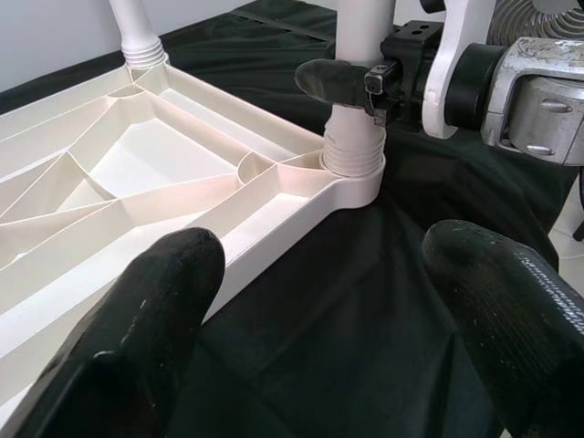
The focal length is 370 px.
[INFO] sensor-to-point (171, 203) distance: 269 millimetres.
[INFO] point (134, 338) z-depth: 59 millimetres.
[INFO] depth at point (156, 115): 355 millimetres.
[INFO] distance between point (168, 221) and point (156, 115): 141 millimetres.
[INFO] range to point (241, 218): 267 millimetres.
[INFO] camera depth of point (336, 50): 236 millimetres.
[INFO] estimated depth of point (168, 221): 266 millimetres.
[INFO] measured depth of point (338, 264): 234 millimetres.
